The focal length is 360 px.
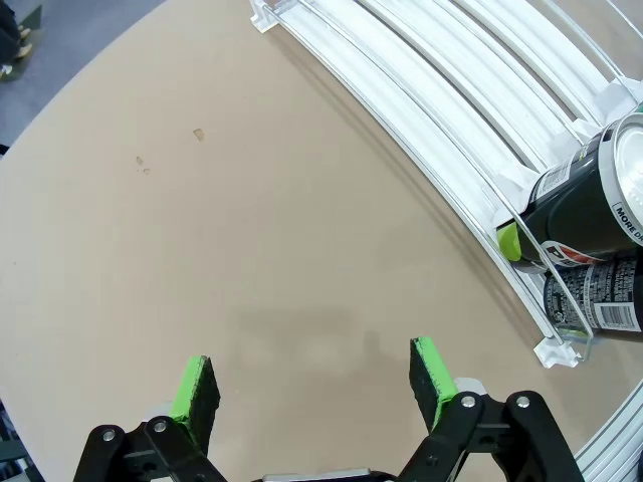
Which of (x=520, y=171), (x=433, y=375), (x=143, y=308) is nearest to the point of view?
(x=433, y=375)

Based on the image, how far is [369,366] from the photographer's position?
24.2 centimetres

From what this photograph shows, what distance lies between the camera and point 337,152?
0.265 m

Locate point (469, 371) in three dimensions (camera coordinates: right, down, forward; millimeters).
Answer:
(105, 89, 234)

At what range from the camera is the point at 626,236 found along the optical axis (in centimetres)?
10.7

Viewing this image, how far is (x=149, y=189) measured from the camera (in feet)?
0.908

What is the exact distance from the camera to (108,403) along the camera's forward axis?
0.835ft

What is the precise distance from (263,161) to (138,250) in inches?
4.91

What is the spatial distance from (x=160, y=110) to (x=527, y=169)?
0.308m

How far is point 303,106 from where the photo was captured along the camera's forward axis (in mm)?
273

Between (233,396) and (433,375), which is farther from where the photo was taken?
(233,396)

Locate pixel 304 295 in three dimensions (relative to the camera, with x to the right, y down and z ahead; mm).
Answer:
(-11, 35, 252)

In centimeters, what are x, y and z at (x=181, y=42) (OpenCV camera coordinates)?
(-13.6, -19.7, 29.9)

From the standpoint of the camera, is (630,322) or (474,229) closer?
(630,322)

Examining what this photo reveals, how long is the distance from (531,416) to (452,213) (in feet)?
0.605

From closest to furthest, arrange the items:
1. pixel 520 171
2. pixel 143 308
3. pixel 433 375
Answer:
pixel 433 375 → pixel 520 171 → pixel 143 308

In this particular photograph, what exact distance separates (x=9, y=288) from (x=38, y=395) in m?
0.116

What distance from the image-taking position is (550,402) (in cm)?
22.3

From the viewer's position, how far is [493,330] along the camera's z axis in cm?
23.6

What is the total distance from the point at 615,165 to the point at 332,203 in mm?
187

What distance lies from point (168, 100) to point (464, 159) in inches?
9.99

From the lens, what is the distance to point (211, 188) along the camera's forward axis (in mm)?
271

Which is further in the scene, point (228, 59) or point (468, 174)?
point (228, 59)
